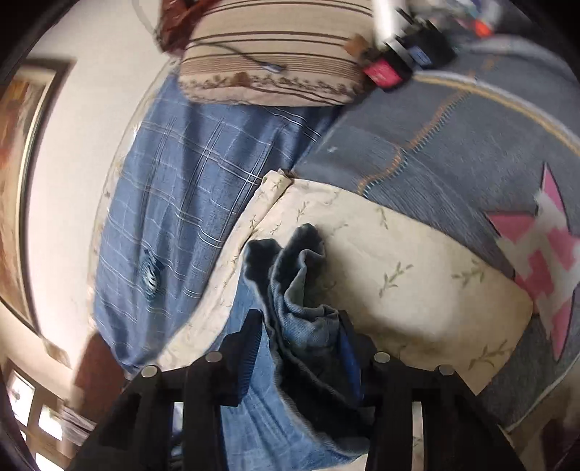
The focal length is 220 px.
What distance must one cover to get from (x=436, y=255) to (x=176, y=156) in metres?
0.551

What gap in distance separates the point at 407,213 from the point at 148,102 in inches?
37.34

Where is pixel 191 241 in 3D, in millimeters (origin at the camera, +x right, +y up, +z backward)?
(-246, 33, -497)

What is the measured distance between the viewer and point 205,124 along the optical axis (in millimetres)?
428

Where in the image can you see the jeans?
(301,290)

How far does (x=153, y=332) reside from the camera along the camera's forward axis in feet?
1.892

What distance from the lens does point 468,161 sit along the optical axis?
0.105 meters

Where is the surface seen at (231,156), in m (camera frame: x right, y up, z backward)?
(-0.131, 0.206, -0.419)

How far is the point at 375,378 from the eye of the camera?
70 mm

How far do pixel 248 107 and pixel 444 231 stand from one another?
45.1 cm

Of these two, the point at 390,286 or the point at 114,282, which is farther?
the point at 114,282

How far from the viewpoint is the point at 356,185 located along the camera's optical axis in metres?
0.185

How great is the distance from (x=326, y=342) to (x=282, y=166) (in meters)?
0.390

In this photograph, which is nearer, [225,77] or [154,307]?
[225,77]

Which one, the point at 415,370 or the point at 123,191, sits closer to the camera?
the point at 415,370

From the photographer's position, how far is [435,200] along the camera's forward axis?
118 mm

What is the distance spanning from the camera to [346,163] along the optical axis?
0.214m

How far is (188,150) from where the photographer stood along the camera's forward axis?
1.429 ft
